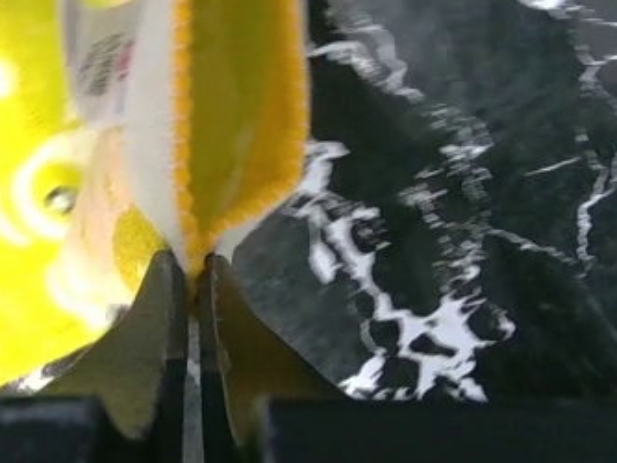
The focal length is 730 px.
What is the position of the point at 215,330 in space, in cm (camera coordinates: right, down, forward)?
(-1.3, 1.4, 10.2)

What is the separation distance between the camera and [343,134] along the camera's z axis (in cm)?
23.5

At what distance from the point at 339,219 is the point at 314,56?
0.189ft

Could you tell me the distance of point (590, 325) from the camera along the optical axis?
10.96 inches

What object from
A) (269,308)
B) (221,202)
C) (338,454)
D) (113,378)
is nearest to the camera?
(338,454)

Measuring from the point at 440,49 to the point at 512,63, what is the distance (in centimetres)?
2.3

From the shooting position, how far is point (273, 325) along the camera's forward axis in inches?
10.64

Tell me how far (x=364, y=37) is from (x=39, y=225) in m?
0.124

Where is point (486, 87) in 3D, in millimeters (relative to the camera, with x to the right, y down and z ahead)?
(54, -44, 230)

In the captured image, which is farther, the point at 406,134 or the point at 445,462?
the point at 406,134

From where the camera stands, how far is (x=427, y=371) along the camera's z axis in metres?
0.285

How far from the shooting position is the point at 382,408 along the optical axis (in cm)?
3.6

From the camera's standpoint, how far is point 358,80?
0.226 metres

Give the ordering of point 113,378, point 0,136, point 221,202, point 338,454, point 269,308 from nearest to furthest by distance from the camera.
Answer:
1. point 338,454
2. point 113,378
3. point 221,202
4. point 0,136
5. point 269,308

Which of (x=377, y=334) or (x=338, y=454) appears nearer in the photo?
(x=338, y=454)

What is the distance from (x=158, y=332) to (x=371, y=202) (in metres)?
0.155

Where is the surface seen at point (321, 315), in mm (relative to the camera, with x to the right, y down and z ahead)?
(4, 30, 270)

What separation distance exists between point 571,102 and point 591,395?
0.395ft

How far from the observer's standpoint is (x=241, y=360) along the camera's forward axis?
92 mm

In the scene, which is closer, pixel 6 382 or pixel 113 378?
pixel 113 378

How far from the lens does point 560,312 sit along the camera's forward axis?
0.902 feet

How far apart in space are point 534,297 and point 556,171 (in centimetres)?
4.9

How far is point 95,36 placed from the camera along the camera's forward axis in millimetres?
194
